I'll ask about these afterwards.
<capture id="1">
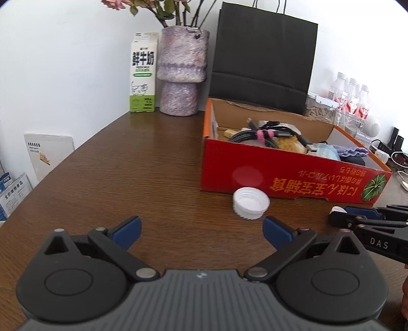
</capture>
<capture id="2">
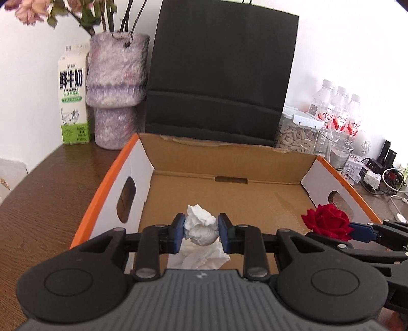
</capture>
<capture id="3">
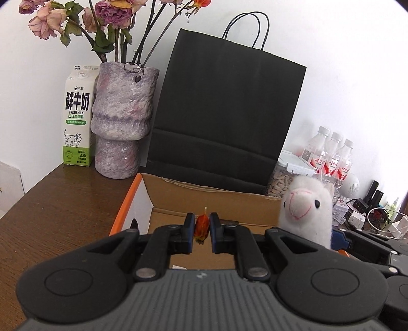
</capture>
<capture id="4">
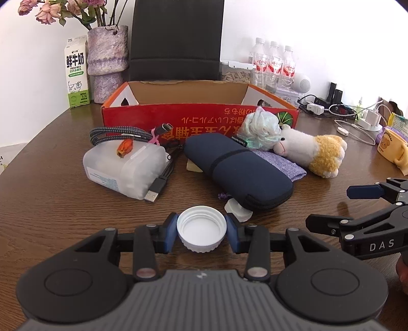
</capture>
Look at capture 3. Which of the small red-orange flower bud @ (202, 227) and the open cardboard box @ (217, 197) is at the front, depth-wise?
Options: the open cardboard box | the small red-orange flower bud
the small red-orange flower bud
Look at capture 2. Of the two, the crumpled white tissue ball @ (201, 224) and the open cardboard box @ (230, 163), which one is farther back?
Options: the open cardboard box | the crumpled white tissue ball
the open cardboard box
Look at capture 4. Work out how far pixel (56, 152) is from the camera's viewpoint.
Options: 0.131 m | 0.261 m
0.261 m
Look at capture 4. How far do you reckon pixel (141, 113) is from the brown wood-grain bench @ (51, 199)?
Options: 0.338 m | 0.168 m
0.168 m
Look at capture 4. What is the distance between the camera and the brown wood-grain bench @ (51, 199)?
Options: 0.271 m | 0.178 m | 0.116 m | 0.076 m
0.178 m
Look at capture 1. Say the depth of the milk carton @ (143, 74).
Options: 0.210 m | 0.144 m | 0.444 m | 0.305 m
0.444 m
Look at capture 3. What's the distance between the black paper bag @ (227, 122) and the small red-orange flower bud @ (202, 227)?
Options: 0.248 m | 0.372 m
0.248 m
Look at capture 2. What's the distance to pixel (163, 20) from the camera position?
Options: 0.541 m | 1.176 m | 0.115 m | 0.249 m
0.249 m
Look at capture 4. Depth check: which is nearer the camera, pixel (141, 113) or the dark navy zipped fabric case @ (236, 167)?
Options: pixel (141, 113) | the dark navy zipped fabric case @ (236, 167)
the dark navy zipped fabric case @ (236, 167)
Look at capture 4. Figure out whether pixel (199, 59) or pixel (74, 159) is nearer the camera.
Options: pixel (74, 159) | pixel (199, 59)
pixel (74, 159)
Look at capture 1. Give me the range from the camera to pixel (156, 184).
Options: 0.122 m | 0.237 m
0.237 m
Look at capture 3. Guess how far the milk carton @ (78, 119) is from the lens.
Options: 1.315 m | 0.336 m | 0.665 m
0.336 m
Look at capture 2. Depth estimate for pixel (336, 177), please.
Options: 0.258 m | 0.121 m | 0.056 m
0.258 m
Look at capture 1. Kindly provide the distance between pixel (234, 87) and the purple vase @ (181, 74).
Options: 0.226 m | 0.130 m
0.130 m
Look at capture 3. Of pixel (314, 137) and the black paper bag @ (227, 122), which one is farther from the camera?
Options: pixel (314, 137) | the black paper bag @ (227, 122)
pixel (314, 137)
